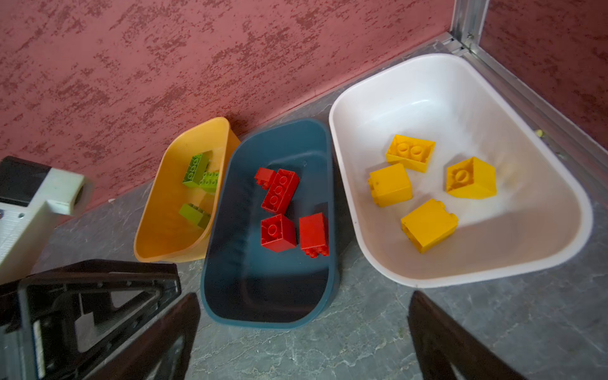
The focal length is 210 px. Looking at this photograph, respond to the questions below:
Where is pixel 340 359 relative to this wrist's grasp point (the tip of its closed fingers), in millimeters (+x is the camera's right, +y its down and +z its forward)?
(43, 119, 125)

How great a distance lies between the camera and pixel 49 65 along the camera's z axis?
1.098 ft

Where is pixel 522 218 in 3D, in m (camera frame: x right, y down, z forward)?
(0.211, 0.031, 0.203)

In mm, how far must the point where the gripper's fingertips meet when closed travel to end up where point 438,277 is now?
128

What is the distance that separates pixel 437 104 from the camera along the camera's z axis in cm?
29.6

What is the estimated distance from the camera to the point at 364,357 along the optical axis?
21.2 cm

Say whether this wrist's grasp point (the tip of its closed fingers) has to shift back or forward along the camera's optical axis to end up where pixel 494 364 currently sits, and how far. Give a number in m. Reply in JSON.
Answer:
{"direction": "back", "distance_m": 0.036}

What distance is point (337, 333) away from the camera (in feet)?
0.758

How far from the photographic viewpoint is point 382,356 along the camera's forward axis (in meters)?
0.207

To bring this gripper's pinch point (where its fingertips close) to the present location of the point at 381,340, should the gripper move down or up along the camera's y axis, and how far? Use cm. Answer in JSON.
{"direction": "down", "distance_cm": 9.5}

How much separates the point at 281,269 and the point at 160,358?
8.78 inches

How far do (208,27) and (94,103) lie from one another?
261 mm

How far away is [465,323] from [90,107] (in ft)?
2.069

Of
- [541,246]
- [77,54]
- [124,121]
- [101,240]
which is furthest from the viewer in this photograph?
[101,240]

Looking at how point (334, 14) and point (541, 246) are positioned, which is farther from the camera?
point (334, 14)

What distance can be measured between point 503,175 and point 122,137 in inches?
25.38

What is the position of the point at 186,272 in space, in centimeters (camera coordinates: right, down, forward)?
(-19.0, 13.7, 35.6)

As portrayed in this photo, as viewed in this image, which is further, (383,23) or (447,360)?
(383,23)

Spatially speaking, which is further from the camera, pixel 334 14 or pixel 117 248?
pixel 117 248

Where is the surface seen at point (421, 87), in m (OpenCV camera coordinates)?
(0.167, -0.125, 0.295)

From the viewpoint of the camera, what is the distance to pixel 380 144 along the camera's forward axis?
0.308 metres

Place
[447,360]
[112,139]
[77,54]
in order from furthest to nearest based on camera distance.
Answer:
1. [112,139]
2. [77,54]
3. [447,360]

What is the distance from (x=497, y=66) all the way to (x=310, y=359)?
18.97 inches

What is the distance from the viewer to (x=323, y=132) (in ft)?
0.953

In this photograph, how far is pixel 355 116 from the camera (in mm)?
318

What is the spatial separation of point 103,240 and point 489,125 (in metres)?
0.742

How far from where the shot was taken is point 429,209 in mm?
216
